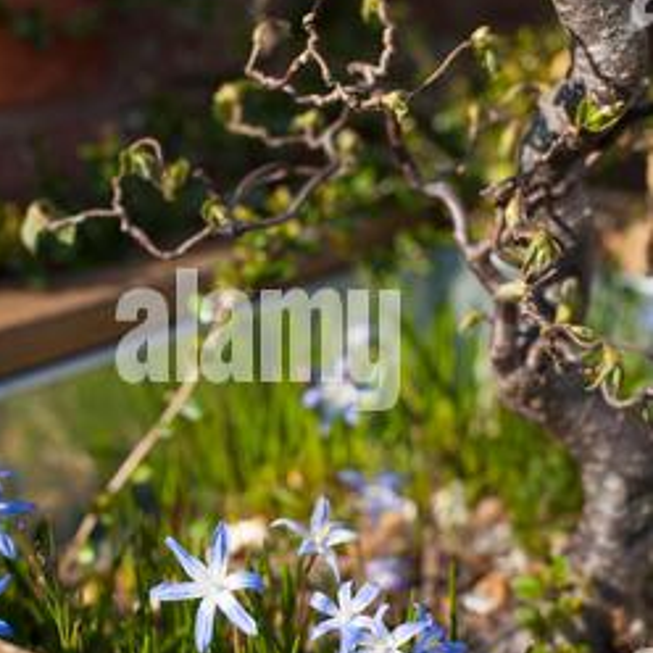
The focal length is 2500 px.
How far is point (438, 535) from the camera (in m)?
0.872
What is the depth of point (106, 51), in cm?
98.0
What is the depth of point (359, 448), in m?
0.889
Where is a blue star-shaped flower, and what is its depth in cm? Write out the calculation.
Pixel: (211, 588)
Edges: (172, 538), (248, 635)
Apparent size = sqrt((248 - 172)**2 + (635 - 538)**2) = 123 px
Actual size ~ 3.3 cm
Distance = focal length * actual size / apparent size = 2500 * 3.3 / 123 = 67.1 cm
